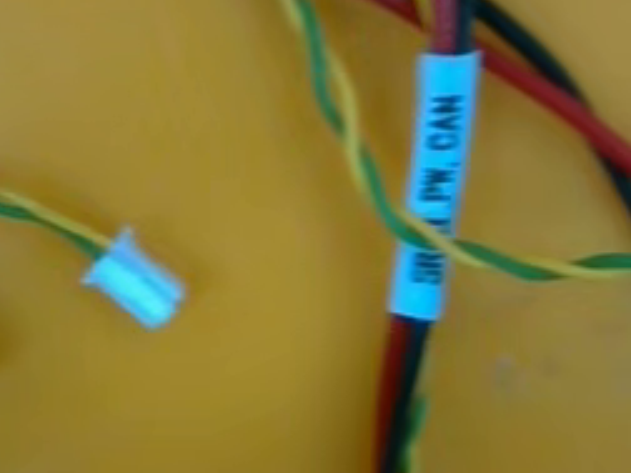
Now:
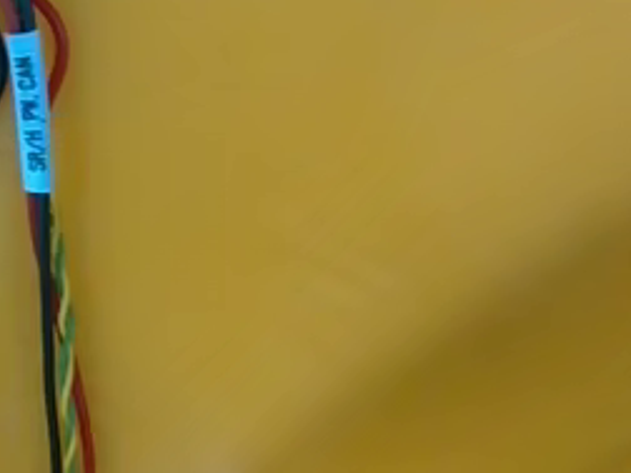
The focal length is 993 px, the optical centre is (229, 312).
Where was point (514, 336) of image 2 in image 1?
out of view
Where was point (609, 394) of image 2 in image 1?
out of view
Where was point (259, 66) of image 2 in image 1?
out of view
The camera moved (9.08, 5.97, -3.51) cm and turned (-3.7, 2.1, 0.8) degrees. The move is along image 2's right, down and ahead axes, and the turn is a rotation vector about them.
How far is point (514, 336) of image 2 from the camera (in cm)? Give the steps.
Same point in image 1: out of view, so can't triangulate
Depth ≈ 16.5 cm
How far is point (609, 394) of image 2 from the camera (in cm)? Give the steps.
Same point in image 1: out of view, so can't triangulate
Depth ≈ 17.0 cm
